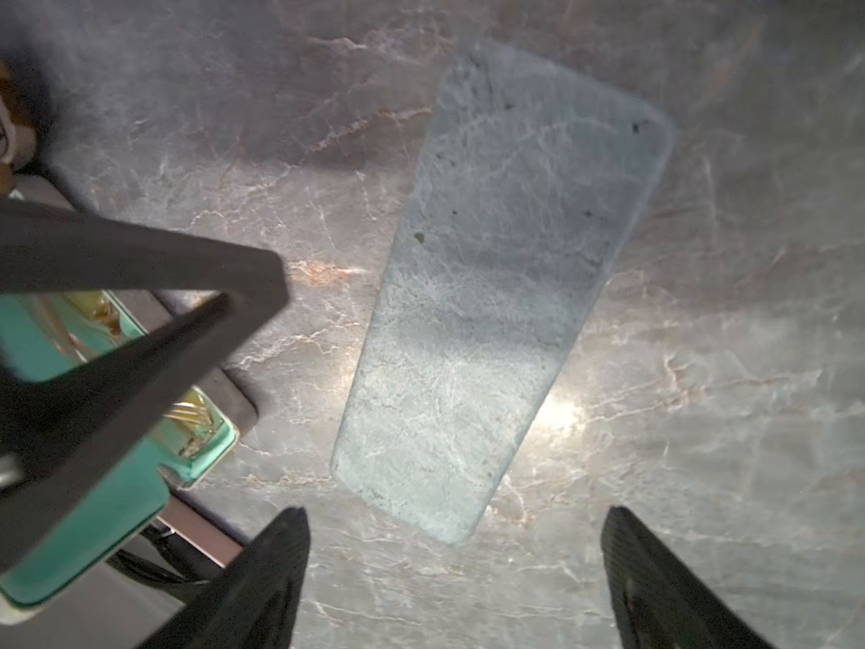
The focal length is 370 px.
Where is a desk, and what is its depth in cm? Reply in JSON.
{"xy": [780, 341], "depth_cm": 13.4}
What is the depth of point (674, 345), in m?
0.142
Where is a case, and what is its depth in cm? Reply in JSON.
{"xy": [492, 296], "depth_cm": 15.1}
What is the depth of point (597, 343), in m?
0.149
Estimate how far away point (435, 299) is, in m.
0.157
